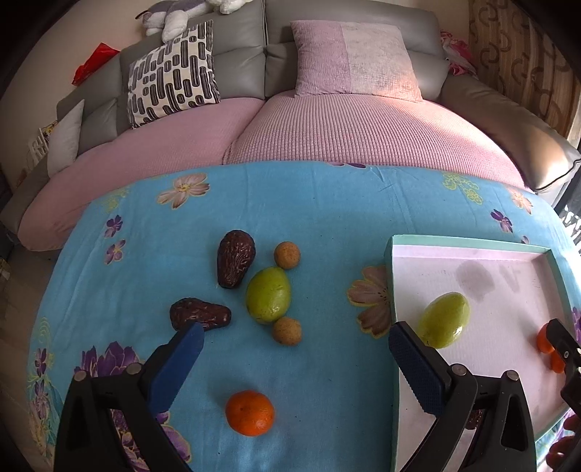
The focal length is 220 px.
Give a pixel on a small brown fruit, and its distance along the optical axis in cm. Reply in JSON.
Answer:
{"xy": [287, 330], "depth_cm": 16.2}

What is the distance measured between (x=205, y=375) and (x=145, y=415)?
0.13 metres

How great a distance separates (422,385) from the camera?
0.225 ft

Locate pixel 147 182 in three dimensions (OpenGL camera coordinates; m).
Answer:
(-0.268, 0.135, -0.327)

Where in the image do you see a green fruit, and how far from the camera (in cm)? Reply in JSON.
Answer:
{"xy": [269, 295], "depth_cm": 17.2}

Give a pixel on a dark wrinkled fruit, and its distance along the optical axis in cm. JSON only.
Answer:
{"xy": [200, 314], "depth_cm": 17.3}

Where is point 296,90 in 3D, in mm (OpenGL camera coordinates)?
(5, 499, -535)

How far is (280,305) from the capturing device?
0.568ft

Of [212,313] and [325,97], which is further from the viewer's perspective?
[325,97]

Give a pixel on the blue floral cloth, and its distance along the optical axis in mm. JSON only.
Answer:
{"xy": [327, 203], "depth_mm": 261}

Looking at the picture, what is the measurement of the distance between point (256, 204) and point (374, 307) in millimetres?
181

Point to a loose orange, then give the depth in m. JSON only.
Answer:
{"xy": [250, 413], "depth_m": 0.121}

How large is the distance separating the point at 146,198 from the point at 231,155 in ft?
0.62

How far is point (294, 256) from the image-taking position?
0.21 metres

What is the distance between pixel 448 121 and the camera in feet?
1.32

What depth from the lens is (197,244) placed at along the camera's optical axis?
240 millimetres

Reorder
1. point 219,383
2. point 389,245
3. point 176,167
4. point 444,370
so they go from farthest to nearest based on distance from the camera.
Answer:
point 176,167 → point 389,245 → point 219,383 → point 444,370

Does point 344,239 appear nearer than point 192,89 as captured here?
Yes

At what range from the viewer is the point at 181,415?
13.6 cm

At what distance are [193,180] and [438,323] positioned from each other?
1.197 ft

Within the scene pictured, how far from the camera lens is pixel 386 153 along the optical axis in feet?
1.12

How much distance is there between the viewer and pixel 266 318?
0.17 metres
